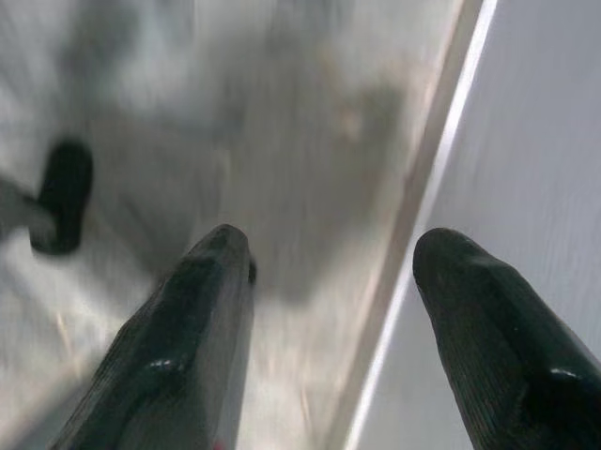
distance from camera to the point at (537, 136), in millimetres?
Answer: 340
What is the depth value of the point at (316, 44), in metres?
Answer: 0.58
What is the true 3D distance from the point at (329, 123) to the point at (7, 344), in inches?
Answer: 25
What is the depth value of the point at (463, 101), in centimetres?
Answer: 51
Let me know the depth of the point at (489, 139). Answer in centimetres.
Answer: 43
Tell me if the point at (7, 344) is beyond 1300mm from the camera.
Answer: no
